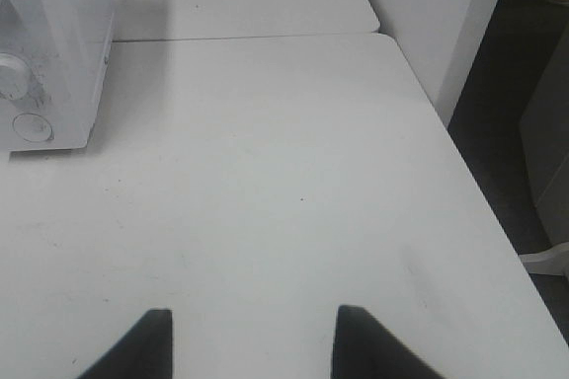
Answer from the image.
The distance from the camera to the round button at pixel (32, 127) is 48.8 cm.
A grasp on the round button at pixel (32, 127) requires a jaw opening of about 3.6 cm.
